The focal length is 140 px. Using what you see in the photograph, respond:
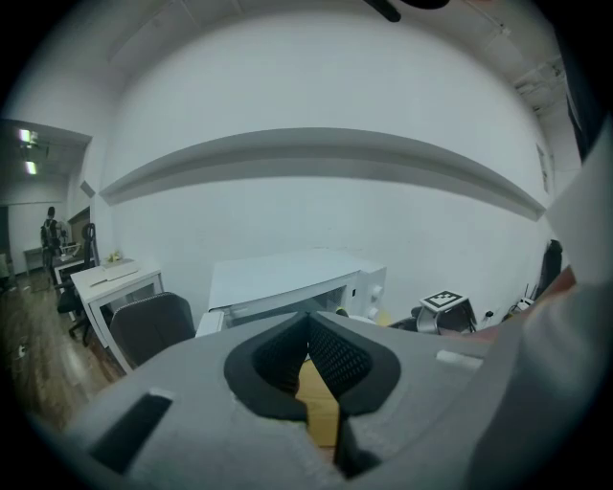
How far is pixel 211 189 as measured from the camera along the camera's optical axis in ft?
2.21

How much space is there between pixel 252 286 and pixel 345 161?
66.8 centimetres

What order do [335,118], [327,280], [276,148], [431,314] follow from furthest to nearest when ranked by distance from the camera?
[276,148], [335,118], [327,280], [431,314]

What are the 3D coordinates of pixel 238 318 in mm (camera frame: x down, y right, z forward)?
(133, -126, 227)

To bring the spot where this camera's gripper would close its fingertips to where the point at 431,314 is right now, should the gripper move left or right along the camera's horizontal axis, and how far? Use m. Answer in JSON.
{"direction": "right", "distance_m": 0.179}

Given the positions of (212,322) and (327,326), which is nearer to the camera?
(327,326)

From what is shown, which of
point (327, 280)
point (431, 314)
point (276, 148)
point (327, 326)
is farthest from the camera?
point (276, 148)

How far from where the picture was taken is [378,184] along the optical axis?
639 millimetres

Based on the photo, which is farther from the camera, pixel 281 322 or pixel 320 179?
pixel 320 179

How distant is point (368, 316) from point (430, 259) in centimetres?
59.8

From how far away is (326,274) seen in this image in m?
0.35

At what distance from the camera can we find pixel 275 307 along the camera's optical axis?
0.26 metres

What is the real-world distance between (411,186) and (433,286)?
1.998 ft

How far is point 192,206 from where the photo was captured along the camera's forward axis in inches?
27.23

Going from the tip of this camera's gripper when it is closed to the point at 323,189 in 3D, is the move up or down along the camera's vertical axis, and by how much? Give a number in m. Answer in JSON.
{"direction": "up", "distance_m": 0.313}

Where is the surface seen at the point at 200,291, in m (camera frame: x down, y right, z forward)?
(0.301, -0.678, 0.766)

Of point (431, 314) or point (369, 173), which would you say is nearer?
point (431, 314)

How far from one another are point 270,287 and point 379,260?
60.2 centimetres

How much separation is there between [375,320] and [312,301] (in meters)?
0.23

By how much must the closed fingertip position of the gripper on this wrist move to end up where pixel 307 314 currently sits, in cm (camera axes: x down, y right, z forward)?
(-0.2, -0.8, -1.0)

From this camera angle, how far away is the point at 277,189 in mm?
664

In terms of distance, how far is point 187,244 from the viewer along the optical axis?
0.72 m

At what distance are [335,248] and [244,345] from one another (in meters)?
0.65

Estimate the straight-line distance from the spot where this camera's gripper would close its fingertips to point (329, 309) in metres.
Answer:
0.38

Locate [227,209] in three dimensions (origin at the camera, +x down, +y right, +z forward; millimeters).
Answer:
(-182, -420, 686)

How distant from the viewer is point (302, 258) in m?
0.49

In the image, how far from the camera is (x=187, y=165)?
2.150ft
